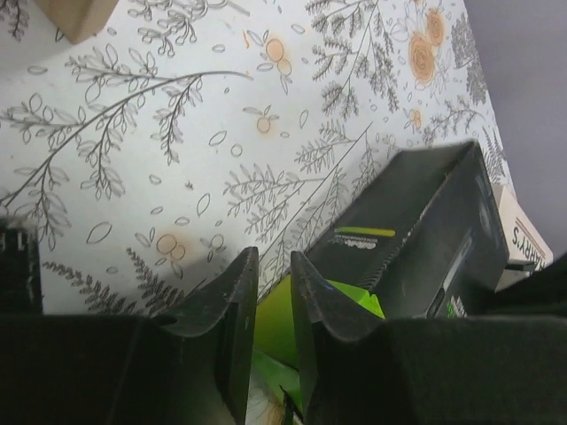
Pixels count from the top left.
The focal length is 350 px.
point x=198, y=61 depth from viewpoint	15.7 cm
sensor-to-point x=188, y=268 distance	15.3 cm
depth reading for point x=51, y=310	12.1 cm
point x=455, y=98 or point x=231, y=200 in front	Point x=231, y=200
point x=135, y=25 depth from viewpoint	14.0 cm
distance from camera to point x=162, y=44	14.7 cm
